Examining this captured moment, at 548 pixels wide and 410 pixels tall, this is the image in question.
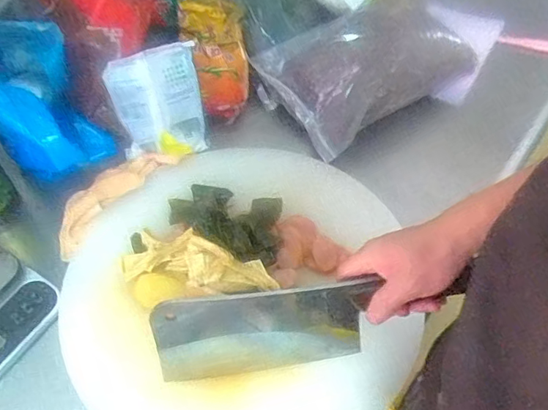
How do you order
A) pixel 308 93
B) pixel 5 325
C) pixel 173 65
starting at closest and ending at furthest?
pixel 5 325 → pixel 173 65 → pixel 308 93

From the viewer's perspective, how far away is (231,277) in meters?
0.59

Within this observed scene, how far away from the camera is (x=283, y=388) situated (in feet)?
1.85

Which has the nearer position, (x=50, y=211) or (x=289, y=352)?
(x=289, y=352)

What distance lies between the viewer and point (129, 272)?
60.6cm

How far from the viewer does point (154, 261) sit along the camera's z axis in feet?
2.02

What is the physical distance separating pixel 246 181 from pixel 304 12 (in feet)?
1.07

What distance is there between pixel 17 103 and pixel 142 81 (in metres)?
0.16

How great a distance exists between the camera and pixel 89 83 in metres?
0.70

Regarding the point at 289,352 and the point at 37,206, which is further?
the point at 37,206

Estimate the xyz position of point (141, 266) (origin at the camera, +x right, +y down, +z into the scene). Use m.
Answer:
(-0.155, 0.071, 0.611)

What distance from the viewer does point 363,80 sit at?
0.75 meters

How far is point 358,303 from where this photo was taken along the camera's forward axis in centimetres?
50.6

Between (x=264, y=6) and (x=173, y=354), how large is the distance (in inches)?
22.32

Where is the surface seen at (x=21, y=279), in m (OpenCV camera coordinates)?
(-0.289, 0.085, 0.601)

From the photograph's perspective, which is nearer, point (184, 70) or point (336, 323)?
point (336, 323)

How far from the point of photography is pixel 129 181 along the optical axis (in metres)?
0.70

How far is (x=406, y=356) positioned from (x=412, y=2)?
28.11 inches

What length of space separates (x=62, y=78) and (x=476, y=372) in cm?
60.3

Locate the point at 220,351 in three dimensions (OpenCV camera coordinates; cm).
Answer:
(-5.5, 14.8, 53.0)

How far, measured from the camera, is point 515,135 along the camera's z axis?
816 millimetres

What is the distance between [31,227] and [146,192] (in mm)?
162

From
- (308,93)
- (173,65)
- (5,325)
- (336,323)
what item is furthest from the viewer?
(308,93)
